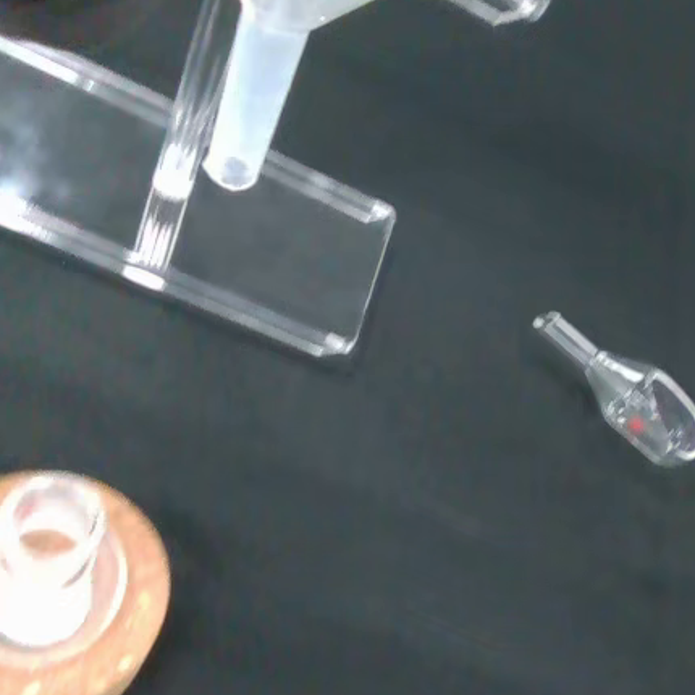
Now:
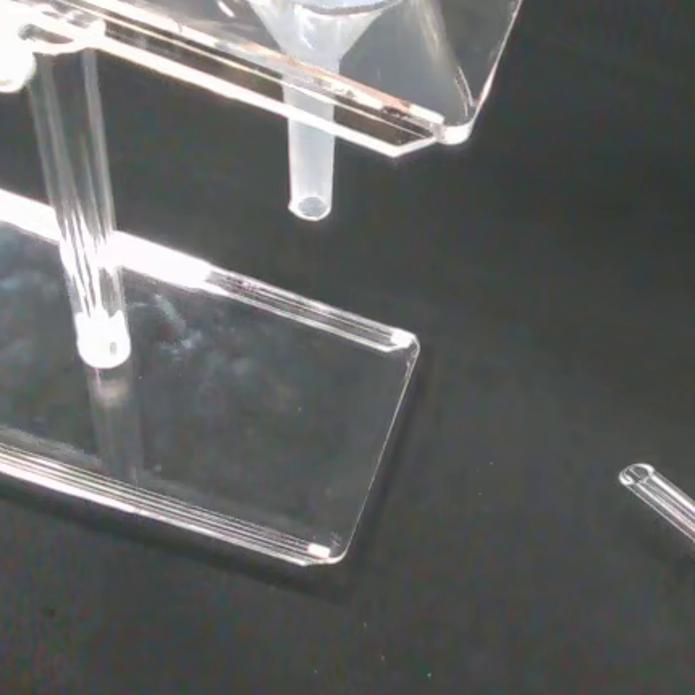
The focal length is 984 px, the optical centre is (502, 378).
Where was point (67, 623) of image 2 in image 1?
[161, 369]
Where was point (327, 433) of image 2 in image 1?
[331, 270]
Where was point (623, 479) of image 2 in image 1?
[535, 322]
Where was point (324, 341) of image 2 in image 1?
[323, 209]
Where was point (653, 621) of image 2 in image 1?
[556, 417]
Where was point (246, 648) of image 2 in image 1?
[287, 401]
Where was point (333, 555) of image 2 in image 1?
[344, 347]
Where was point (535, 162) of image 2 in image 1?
[467, 104]
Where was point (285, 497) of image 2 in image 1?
[305, 308]
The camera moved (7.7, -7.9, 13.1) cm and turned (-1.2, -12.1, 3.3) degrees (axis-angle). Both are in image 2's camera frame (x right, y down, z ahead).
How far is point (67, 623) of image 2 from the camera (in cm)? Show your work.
Same point in image 1: (161, 369)
Lens distortion: small
Without the rotation = (161, 369) rotated by (1.2, 12.1, -3.3) degrees = (380, 362)
Disparity in x = 380 - 67 = 313 px
Pixels from centre = 380 - 502 = -122 px
Depth = (focal length * move right - pixels from centre * move ahead) / disparity = (984 * 7.7 - (-122) * 13.1) / 313 = (7576.8 - (-1598.2)) / 313 = 9175 / 313 = 29.3 cm
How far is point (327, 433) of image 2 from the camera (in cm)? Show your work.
Same point in image 1: (331, 270)
Lens distortion: small
Without the rotation = (331, 270) rotated by (1.2, 12.1, -3.3) degrees = (534, 255)
Disparity in x = 534 - 327 = 207 px
Pixels from centre = 534 - 502 = 32 px
Depth = (focal length * move right - pixels from centre * move ahead) / disparity = (984 * 7.7 - 32 * 13.1) / 207 = (7576.8 - 419.2) / 207 = 7157.6 / 207 = 34.6 cm
